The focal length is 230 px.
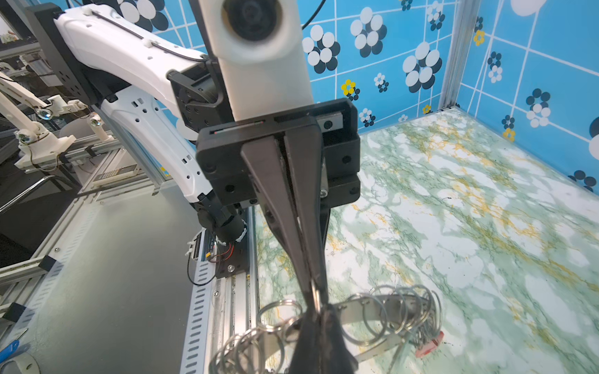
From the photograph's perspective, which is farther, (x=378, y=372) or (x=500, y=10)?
(x=500, y=10)

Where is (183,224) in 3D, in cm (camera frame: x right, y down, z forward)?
(-29.9, 9.1, 63.6)

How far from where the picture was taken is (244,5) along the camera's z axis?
0.09 metres

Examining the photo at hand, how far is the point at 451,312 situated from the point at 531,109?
1.767 feet

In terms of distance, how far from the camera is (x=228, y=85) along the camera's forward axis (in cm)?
14.0

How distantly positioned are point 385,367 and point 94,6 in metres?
0.60

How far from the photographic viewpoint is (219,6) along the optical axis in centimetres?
8.7

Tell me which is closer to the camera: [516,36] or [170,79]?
[170,79]

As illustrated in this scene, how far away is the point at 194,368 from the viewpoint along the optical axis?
39.7 centimetres

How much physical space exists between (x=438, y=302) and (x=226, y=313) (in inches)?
14.74

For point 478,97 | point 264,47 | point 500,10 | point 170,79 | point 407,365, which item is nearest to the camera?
point 264,47

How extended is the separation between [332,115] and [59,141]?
53.65 inches

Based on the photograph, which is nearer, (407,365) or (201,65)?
(201,65)

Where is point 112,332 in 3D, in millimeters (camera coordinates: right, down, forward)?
(-349, 256, 472)

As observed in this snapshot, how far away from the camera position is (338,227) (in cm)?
52.3

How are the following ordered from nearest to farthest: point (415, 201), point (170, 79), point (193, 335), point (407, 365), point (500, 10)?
point (170, 79)
point (407, 365)
point (193, 335)
point (415, 201)
point (500, 10)

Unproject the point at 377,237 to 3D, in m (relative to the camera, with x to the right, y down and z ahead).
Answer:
(0.167, 0.099, 0.484)

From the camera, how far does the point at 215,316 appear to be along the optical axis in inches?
17.62

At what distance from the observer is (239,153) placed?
0.457ft

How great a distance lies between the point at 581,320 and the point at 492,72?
1.969ft

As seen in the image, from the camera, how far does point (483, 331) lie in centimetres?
33.5

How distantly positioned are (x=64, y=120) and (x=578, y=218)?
5.846 feet

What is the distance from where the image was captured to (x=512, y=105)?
1.931 ft
